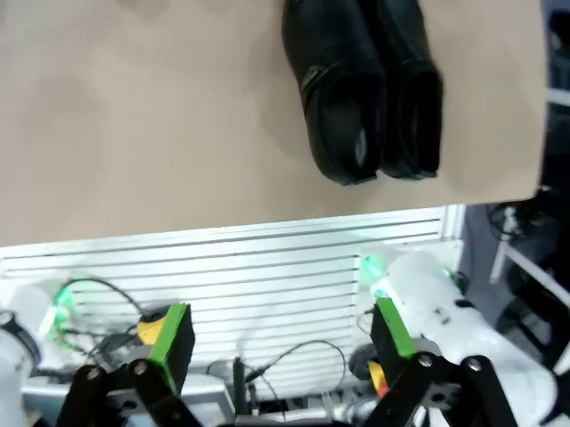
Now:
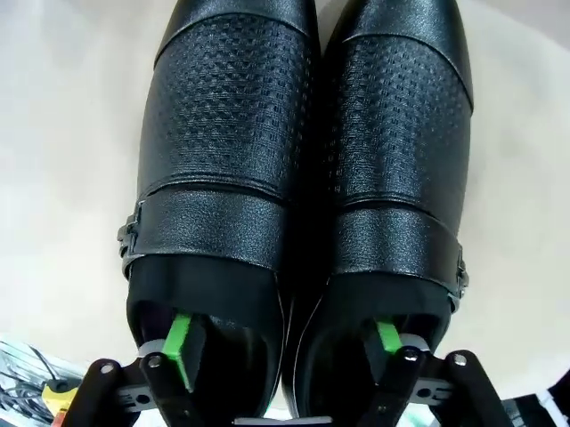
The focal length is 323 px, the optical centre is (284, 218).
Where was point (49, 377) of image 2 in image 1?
[137, 318]
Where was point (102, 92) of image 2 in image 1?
[246, 29]
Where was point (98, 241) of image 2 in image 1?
[248, 114]
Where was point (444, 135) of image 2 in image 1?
[418, 27]
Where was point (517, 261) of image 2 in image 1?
[470, 97]
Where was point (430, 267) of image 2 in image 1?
[428, 63]
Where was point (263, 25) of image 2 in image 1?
out of view
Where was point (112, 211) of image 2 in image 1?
[258, 93]
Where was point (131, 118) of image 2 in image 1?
[267, 41]
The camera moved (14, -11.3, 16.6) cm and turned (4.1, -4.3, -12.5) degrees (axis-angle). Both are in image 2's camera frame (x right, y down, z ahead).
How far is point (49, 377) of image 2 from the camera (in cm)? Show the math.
Match in image 1: (137, 318)
Lens distortion: too large to triangulate
Depth by eye: about 44.1 cm
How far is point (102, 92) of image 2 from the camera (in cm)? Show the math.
Match in image 1: (246, 29)
Lens distortion: too large to triangulate
Depth by eye: about 16.9 cm
